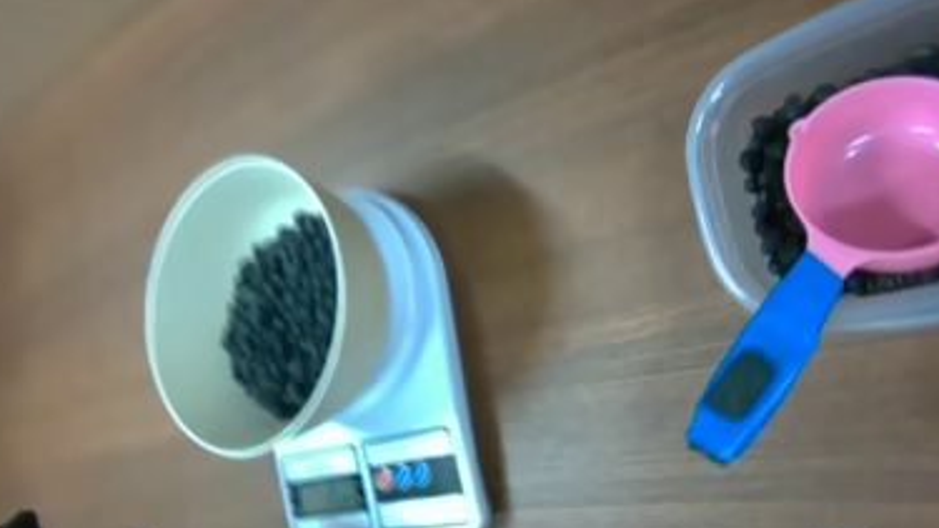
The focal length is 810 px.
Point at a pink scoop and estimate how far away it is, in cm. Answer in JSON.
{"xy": [902, 151], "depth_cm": 32.5}
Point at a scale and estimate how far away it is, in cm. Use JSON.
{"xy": [379, 474], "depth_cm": 49.1}
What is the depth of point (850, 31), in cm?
30.6
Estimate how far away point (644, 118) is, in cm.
42.9
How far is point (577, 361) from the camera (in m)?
0.442
